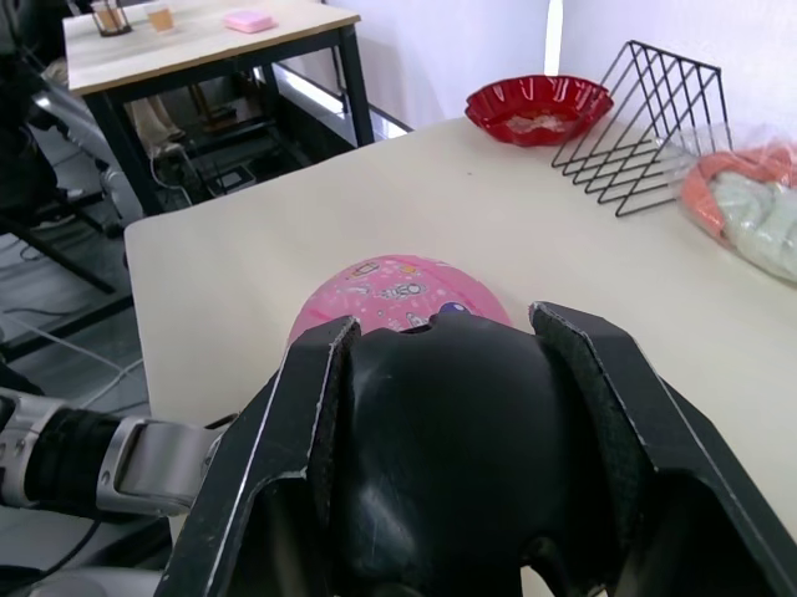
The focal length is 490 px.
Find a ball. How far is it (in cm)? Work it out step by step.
Location: (391, 285)
Opposite edges: (305, 303), (485, 286)
Span in pixels = sqrt((485 - 305)^2 + (303 - 286)^2) = 181 px
True span: about 13.1 cm
Depth = focal length * true span / span in pixels = 490 * 13.1 / 181 = 35.5 cm
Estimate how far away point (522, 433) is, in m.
0.068
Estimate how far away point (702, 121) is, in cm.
73.2
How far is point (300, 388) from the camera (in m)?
0.070
